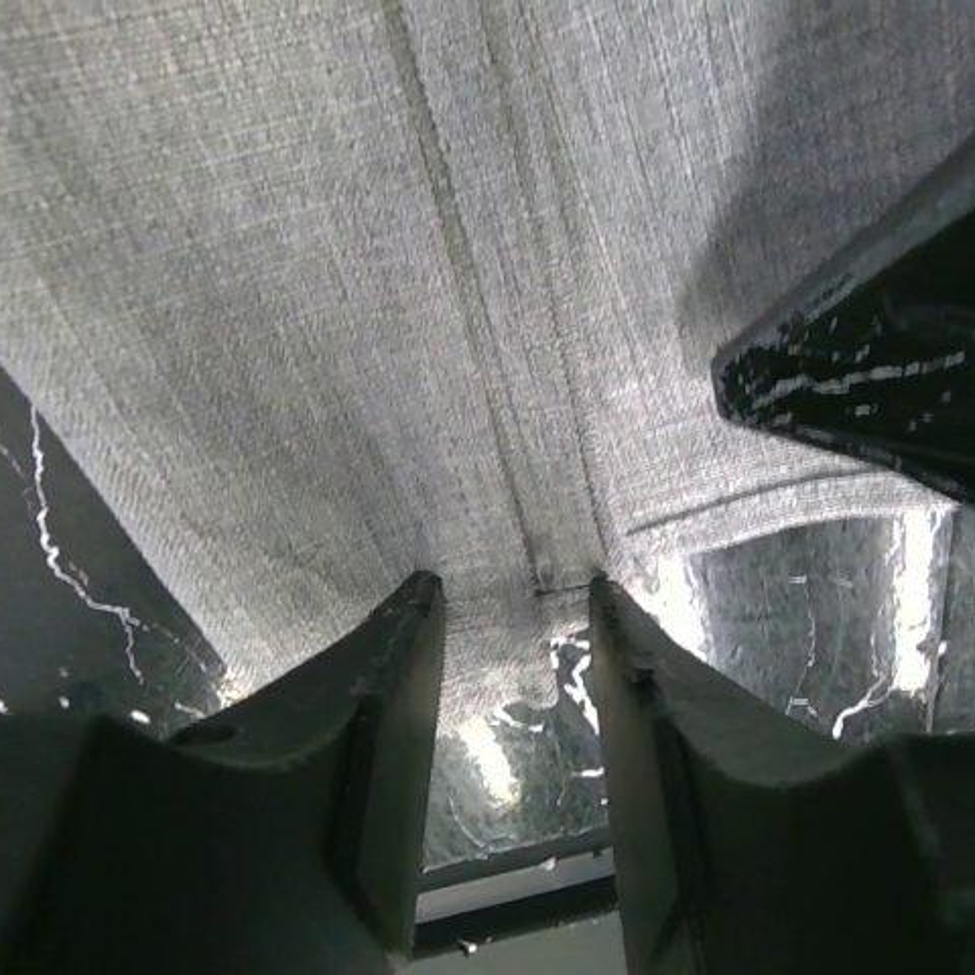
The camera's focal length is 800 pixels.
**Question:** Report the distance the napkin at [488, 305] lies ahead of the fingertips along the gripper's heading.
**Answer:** 1.8 cm.

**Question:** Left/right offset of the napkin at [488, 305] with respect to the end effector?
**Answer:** 0.5 cm left.

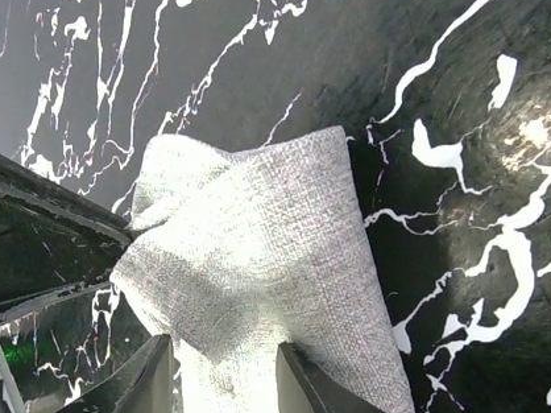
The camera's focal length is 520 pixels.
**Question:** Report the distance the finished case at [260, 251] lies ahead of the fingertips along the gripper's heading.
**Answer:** 0.8 cm.

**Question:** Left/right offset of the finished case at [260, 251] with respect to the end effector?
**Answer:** 1.1 cm right.

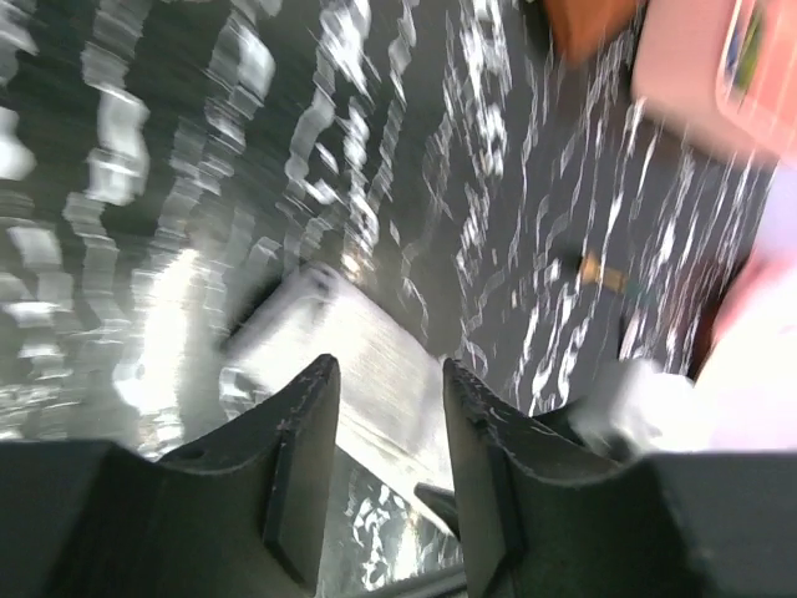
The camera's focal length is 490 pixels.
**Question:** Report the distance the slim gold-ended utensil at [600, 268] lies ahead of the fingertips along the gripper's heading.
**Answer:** 26.5 cm.

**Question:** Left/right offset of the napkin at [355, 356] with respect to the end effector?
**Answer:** 2.8 cm left.

